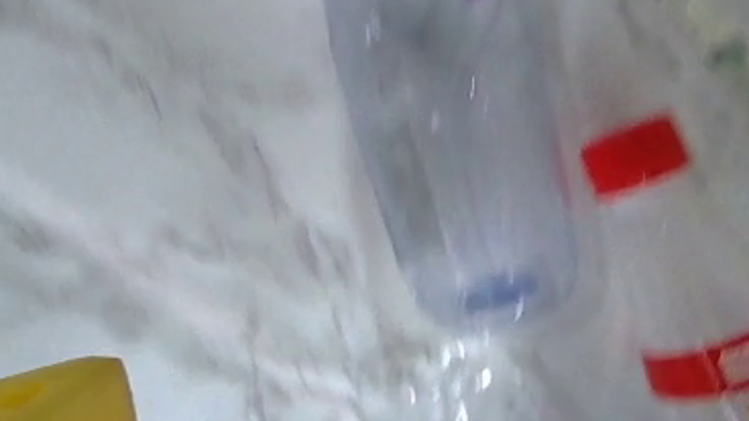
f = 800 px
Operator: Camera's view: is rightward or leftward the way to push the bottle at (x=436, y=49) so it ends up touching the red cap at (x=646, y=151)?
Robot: Rightward.
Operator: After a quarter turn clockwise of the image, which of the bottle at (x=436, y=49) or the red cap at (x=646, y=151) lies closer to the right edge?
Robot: The bottle.
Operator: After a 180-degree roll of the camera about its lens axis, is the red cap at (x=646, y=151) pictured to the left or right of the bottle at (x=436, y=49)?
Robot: Left.
